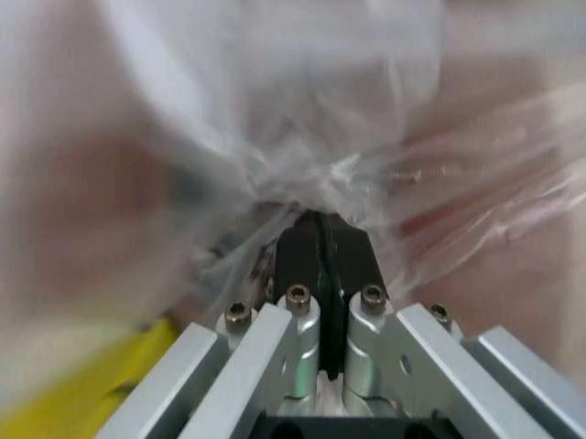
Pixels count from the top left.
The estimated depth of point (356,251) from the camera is 0.108 m.
